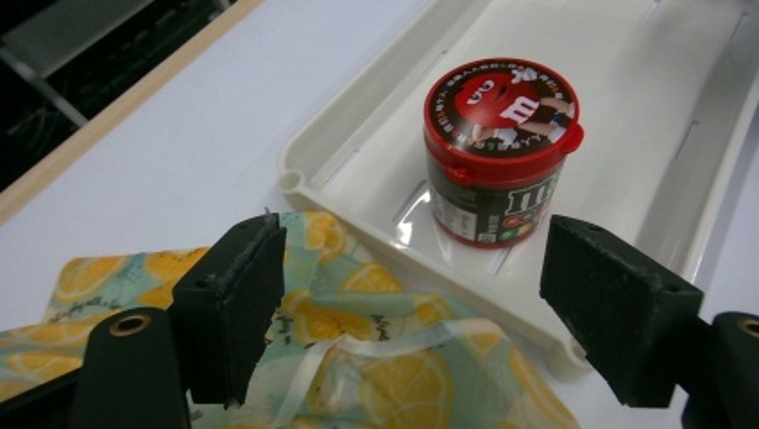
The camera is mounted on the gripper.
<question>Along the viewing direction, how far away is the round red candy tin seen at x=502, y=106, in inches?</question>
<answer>6.3 inches</answer>
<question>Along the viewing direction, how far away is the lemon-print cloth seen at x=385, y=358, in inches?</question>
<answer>6.5 inches</answer>
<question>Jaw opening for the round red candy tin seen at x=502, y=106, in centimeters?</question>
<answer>5.7 centimeters</answer>
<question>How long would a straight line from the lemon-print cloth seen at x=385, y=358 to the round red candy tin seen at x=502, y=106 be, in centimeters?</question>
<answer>11.7 centimeters</answer>
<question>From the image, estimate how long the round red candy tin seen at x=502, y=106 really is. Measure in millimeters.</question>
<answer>91 millimeters</answer>
